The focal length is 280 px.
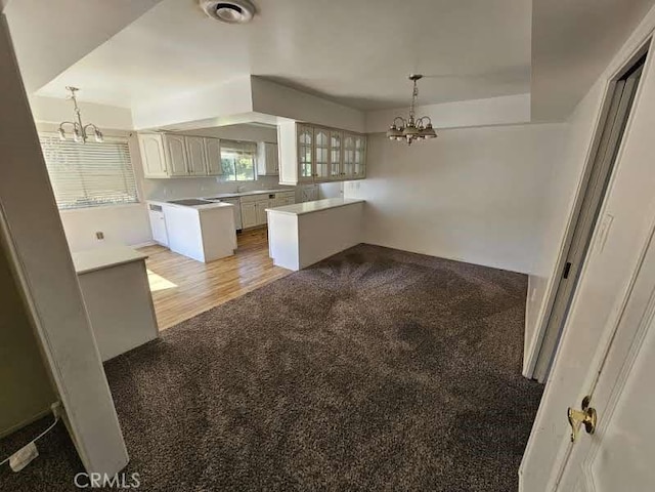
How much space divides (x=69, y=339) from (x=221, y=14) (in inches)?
75.3

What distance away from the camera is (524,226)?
159 inches

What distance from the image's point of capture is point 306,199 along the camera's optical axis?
8203 mm

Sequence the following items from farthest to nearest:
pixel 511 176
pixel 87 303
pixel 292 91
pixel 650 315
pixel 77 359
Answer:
pixel 511 176 > pixel 292 91 > pixel 87 303 > pixel 77 359 > pixel 650 315

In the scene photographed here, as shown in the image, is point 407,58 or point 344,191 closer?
point 407,58

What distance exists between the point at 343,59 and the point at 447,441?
289cm

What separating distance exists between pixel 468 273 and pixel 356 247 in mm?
2032

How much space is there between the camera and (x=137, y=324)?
7.91 feet

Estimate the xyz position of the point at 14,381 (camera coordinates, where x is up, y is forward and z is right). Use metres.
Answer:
(-0.80, 1.64, -1.83)

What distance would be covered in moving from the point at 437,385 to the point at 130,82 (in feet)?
14.3

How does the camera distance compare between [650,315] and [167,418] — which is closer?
[650,315]

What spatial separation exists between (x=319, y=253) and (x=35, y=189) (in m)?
3.75

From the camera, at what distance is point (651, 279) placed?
580 millimetres

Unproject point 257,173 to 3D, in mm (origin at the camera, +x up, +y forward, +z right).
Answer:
(1851, 7152, -1798)

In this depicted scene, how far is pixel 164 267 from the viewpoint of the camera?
4.36m

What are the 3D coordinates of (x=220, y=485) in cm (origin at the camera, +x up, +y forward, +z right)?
(-120, 139, -53)

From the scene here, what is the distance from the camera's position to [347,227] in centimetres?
522

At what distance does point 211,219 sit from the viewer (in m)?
4.53

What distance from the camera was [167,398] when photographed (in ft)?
6.23

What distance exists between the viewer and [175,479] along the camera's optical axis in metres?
1.42

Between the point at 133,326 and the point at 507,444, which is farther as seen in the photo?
the point at 133,326

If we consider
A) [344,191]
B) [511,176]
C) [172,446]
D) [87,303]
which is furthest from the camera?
[344,191]

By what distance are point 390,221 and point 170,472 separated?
4.64 m
